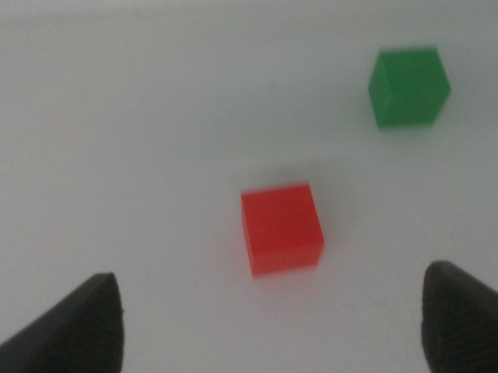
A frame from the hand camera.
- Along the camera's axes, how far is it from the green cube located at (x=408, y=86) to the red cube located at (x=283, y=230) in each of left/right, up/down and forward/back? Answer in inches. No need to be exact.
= left 4, down 4, back 3
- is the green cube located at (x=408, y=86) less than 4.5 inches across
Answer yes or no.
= yes
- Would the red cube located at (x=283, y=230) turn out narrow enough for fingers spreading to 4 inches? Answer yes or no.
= yes
